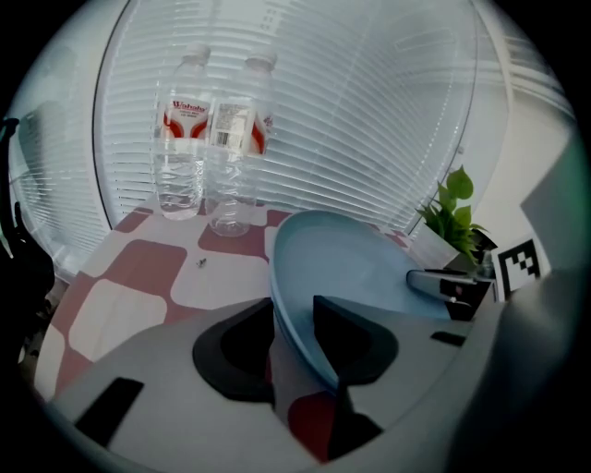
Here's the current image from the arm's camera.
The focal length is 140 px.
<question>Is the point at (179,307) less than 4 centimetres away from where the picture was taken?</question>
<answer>no</answer>
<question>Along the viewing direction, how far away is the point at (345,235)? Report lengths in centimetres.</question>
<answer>17.6</answer>
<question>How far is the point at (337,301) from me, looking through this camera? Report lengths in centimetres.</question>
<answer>8.7</answer>
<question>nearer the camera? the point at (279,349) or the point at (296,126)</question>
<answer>point at (279,349)</answer>
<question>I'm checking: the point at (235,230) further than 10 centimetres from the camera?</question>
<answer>yes</answer>
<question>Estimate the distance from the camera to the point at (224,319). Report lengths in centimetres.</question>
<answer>6.3</answer>
